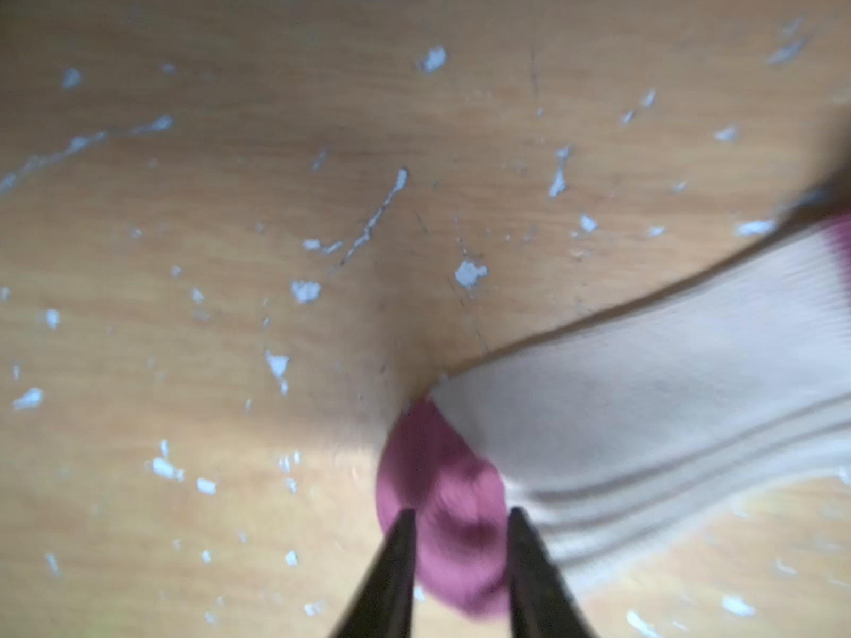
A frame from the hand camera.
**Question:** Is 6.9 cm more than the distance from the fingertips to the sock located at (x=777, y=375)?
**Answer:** no

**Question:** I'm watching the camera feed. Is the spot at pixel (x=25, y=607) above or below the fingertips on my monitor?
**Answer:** below

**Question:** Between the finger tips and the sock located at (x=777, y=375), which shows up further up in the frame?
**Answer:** the sock located at (x=777, y=375)

